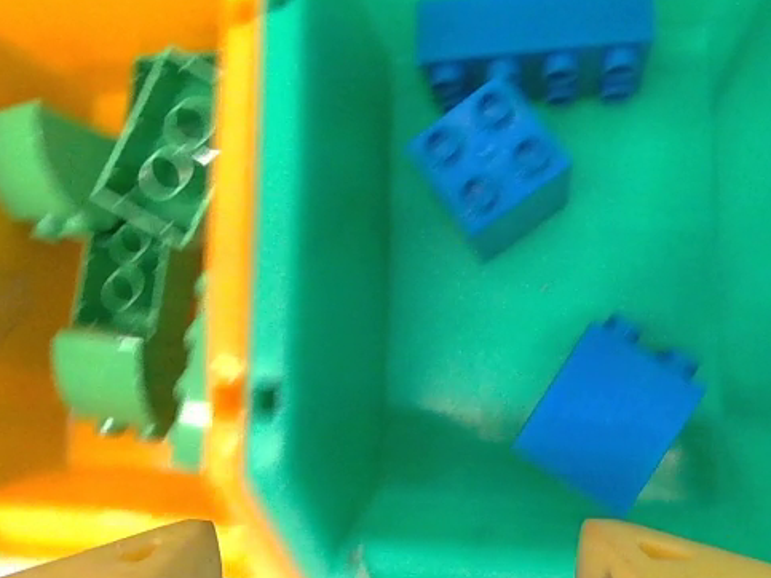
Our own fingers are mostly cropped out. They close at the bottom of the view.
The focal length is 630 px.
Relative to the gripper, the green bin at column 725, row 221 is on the right.
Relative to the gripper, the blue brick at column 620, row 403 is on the right.
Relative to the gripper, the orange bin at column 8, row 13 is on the left.
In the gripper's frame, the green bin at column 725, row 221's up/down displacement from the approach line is 0.021 metres up.
